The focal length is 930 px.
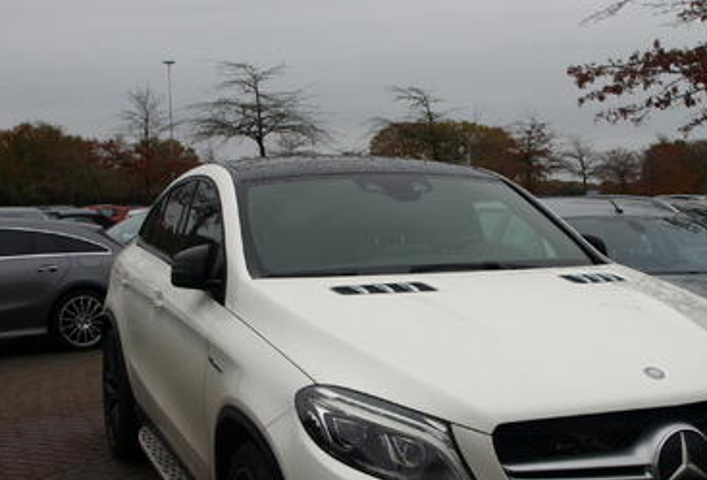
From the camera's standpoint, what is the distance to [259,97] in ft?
104

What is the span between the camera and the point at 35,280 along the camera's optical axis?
1051 cm

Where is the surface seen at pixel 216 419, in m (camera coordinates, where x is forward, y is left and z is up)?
(3.17, 0.46, -0.61)

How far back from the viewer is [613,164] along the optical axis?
179 ft

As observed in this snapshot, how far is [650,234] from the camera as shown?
7246 millimetres

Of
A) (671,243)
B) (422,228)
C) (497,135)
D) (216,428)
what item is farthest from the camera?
(497,135)

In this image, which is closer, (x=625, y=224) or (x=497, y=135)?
(x=625, y=224)

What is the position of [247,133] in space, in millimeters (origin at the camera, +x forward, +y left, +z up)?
(31876, 3519, 3527)

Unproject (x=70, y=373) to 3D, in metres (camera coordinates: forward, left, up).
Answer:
(9.14, 2.72, -1.29)

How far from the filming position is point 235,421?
117 inches

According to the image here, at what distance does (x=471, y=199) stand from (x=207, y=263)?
1.30 meters

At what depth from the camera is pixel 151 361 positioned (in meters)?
4.43

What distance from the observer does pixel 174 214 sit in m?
4.97

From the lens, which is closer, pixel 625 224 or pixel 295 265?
pixel 295 265

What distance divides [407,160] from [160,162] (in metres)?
44.3

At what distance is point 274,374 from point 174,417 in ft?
4.27

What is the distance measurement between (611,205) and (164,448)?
5.06 m

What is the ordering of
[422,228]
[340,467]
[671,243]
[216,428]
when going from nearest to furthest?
[340,467]
[216,428]
[422,228]
[671,243]

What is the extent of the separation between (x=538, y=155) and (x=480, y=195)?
1188 inches

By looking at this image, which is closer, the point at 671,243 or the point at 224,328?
the point at 224,328

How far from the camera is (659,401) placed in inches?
98.7

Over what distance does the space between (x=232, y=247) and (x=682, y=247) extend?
4.53 m

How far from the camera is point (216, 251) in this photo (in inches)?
149
